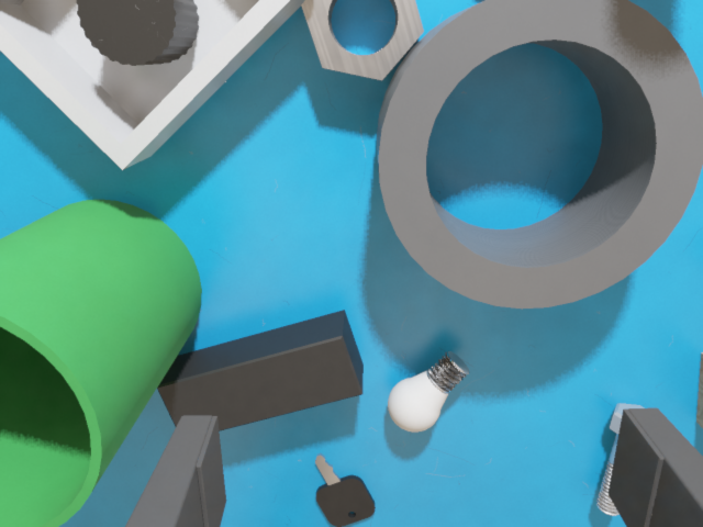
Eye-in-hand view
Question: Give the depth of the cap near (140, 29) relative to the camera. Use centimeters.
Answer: 20.3 centimetres

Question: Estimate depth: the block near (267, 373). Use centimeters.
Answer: 25.2 centimetres

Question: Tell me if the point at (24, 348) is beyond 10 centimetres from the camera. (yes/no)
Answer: yes

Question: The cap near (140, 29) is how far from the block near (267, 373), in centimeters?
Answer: 14.0 centimetres

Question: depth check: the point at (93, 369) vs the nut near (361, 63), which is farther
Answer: the nut near (361, 63)

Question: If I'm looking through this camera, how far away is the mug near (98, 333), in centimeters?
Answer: 17.9 centimetres

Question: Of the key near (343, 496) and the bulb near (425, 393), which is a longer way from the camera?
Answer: the key

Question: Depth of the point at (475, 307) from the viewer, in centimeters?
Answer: 27.0 centimetres

